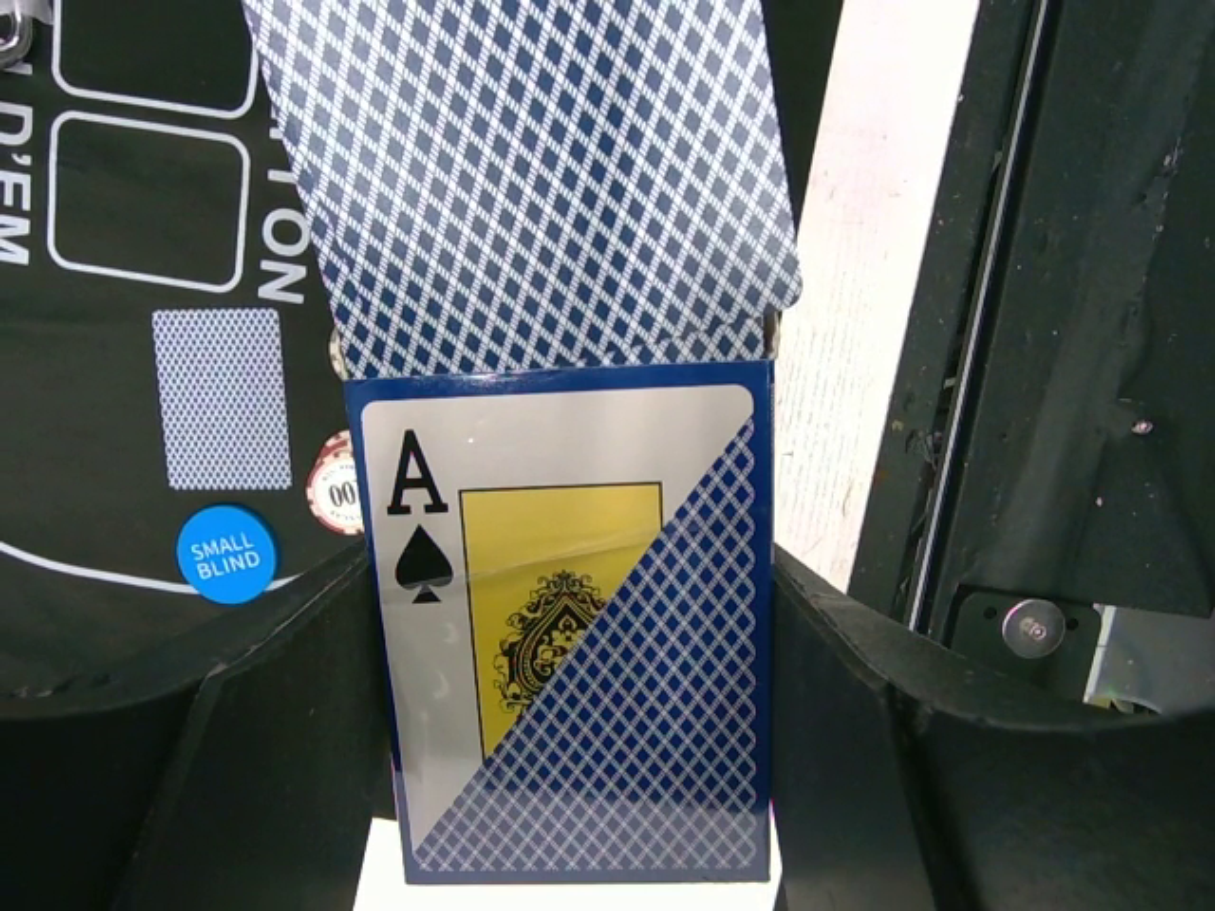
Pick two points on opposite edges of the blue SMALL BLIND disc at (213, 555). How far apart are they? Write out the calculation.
True span ≈ 5.1 cm
Endpoints: (177, 555), (276, 555)
Span in the image = 276 − 177 = 99 px
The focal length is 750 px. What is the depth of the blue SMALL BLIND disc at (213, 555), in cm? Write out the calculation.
Depth = focal length × true span / span in the image = 750 × 5.1 / 99 = 38.6 cm
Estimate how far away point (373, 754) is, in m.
0.117
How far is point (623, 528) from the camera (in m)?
0.116
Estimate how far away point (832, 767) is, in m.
0.088
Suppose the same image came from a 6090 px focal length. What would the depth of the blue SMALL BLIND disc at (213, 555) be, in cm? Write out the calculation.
Depth = focal length × true span / span in the image = 6090 × 5.1 / 99 = 313.7 cm
